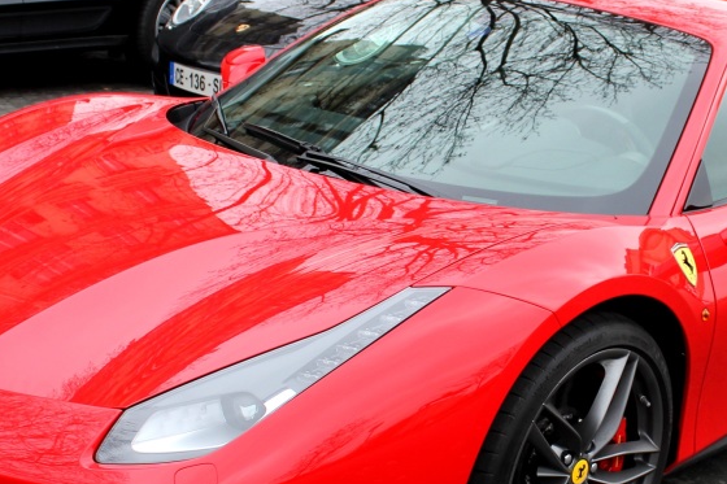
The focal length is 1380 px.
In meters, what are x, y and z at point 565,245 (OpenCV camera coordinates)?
(0.43, 0.01, 2.92)

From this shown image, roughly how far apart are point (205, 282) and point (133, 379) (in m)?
0.32

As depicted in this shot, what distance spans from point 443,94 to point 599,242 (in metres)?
0.78

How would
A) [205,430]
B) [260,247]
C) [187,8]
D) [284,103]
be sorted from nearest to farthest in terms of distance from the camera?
[205,430] < [260,247] < [284,103] < [187,8]

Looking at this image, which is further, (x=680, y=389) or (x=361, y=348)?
(x=680, y=389)

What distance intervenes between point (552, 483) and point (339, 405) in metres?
0.66

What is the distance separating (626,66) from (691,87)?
184 millimetres

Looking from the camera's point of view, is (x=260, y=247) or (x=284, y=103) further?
(x=284, y=103)

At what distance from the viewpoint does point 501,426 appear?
2669mm

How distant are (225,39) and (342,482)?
502 cm

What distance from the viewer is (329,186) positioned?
10.6ft

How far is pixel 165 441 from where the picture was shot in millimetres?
2400

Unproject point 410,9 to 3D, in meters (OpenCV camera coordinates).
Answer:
(0.14, -0.69, 4.13)

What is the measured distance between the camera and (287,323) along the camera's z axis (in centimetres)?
262

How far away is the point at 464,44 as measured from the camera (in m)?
3.79

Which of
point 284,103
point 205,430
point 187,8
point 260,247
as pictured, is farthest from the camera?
point 187,8

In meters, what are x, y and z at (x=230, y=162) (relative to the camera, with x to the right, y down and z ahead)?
(-0.32, -0.19, 3.41)

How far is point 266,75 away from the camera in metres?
4.02

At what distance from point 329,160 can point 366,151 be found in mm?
97

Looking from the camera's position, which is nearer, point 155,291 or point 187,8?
point 155,291

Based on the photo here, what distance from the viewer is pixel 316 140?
3.52 m

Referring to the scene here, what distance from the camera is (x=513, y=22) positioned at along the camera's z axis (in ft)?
12.6

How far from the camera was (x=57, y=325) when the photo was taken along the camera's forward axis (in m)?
2.69
